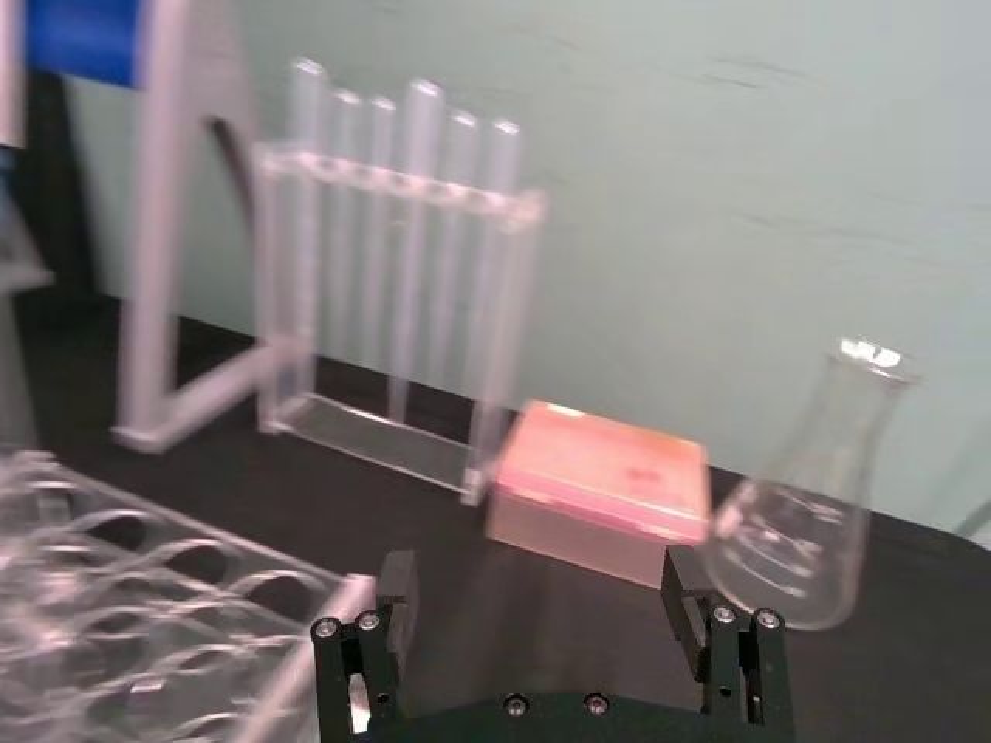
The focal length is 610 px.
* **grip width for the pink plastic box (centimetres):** 12
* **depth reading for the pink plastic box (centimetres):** 34
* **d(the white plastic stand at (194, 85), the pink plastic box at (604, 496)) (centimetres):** 33
